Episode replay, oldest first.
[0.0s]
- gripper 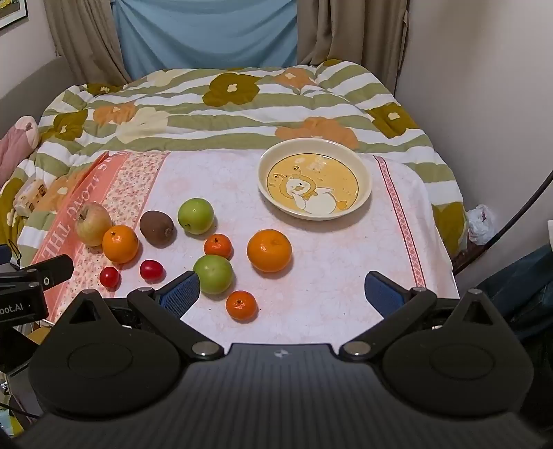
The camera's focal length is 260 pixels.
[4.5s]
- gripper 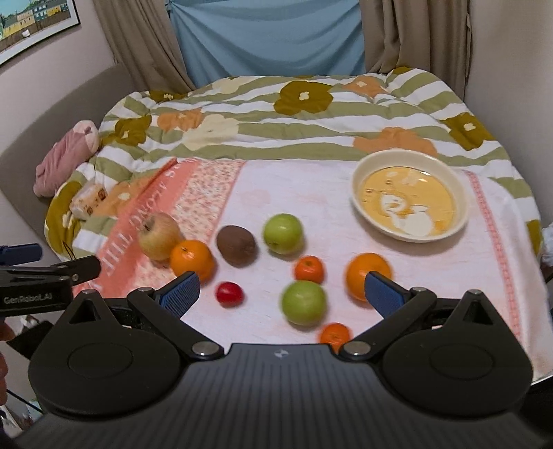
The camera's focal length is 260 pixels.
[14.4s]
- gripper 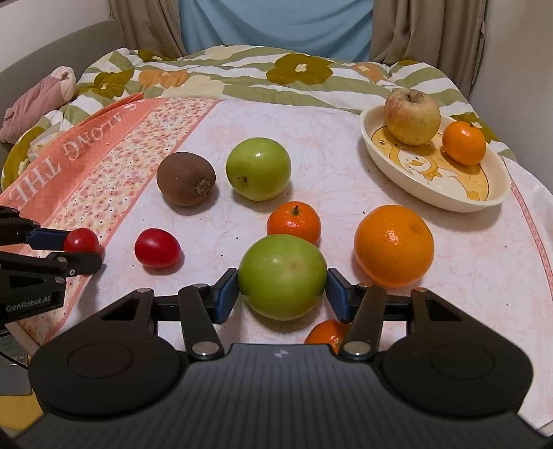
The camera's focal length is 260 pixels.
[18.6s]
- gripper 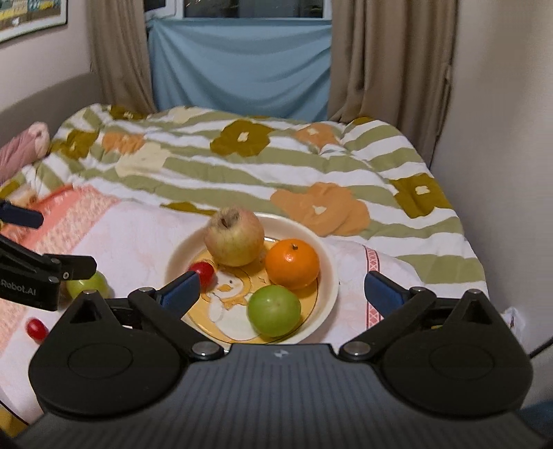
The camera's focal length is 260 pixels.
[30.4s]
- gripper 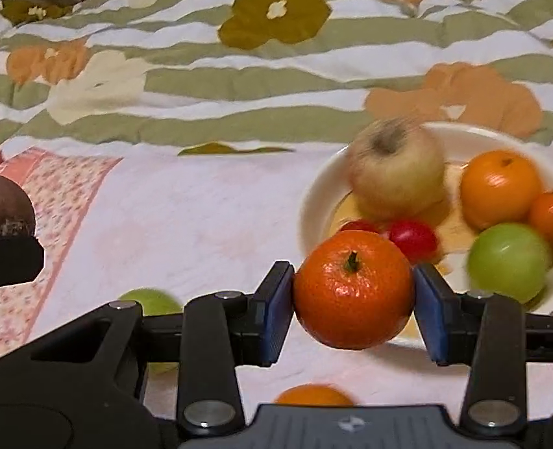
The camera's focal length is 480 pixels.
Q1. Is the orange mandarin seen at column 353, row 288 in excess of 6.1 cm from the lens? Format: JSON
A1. {"estimate": true}

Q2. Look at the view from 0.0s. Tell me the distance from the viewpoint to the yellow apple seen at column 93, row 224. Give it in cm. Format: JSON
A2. {"estimate_cm": 33}

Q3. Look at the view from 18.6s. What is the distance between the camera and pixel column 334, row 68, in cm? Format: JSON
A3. {"estimate_cm": 110}

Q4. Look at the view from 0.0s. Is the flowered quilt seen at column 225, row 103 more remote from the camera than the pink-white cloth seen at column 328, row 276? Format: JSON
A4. {"estimate": true}

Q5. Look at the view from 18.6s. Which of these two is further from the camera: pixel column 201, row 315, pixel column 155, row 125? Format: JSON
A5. {"estimate": "pixel column 155, row 125"}

